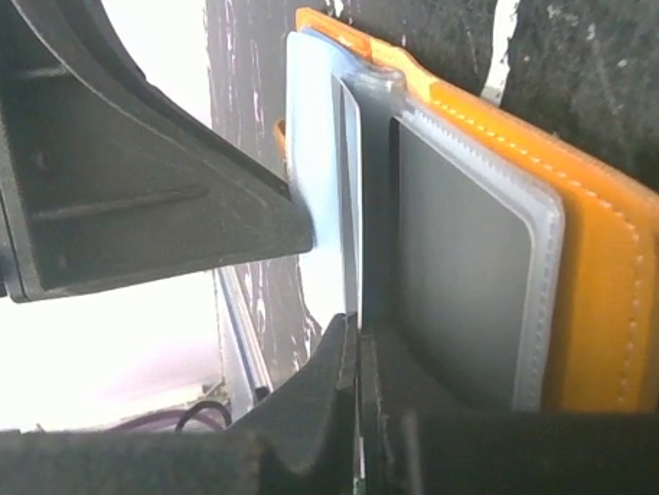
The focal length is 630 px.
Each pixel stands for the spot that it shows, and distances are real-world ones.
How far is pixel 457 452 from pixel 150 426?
742 mm

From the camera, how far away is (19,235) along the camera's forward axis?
178 mm

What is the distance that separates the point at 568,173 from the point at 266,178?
146 mm

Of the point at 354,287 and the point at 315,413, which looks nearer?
the point at 315,413

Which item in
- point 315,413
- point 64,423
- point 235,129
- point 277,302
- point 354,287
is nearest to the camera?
point 315,413

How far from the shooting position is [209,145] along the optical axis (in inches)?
8.00

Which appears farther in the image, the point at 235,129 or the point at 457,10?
the point at 235,129

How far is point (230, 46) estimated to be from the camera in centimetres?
34.8

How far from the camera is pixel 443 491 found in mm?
31

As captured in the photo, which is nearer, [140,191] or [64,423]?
[140,191]

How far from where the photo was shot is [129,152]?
18.6 cm

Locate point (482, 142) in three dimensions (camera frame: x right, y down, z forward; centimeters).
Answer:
(2.4, -1.6, 9.6)

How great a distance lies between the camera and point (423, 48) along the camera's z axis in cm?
12.8

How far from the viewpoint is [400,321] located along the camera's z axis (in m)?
0.145

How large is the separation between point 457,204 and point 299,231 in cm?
9.0

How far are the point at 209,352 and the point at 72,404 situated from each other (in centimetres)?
16.2

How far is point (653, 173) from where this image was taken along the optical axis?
0.243 feet

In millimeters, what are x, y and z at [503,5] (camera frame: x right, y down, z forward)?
(28, -39, 98)

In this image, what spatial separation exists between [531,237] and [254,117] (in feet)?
0.810

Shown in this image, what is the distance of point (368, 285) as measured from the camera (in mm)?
148

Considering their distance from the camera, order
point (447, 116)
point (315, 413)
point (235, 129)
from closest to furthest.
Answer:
point (315, 413) → point (447, 116) → point (235, 129)

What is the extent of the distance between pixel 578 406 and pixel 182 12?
47.8 centimetres

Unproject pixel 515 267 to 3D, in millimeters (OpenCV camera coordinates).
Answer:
(28, 3, 93)
